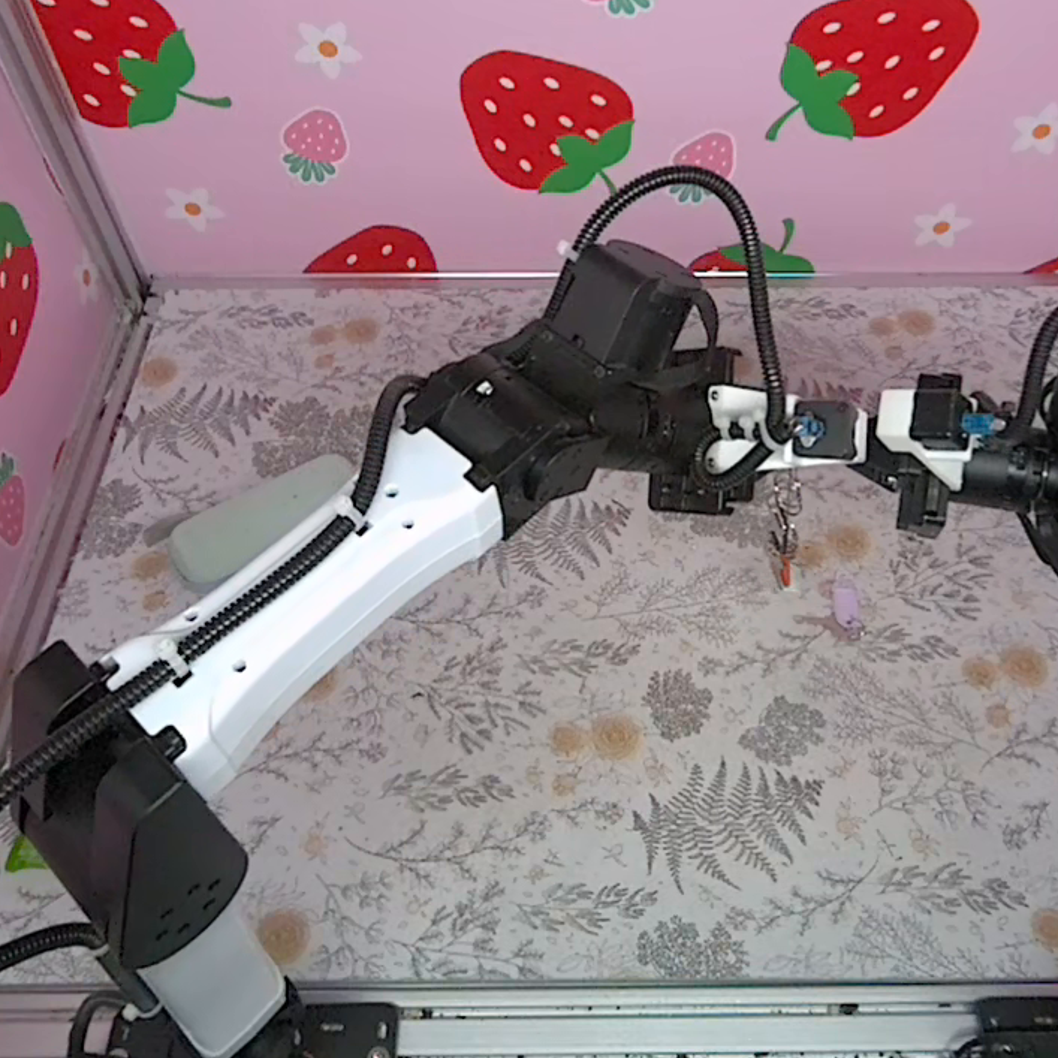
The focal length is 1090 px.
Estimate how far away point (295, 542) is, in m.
0.488
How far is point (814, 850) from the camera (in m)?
0.852
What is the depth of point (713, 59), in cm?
107.3
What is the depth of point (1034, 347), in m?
0.591
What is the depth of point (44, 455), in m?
1.113
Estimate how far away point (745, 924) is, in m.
0.820
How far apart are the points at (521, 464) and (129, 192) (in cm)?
83.7
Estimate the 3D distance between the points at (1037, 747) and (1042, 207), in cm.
59.7
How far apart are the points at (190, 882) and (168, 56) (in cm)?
82.9
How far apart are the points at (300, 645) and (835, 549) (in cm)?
65.6
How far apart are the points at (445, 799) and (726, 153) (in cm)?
68.8
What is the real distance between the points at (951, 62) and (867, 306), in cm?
27.7
